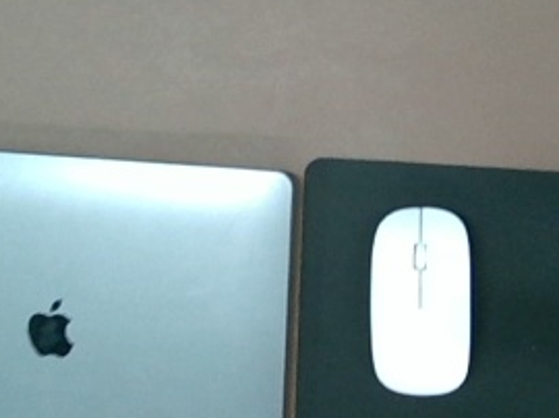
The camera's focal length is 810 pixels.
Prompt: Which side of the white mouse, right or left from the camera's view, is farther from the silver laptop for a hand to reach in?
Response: right

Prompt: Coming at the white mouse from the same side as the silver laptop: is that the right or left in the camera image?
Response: left

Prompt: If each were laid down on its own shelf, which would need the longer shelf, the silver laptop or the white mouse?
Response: the silver laptop

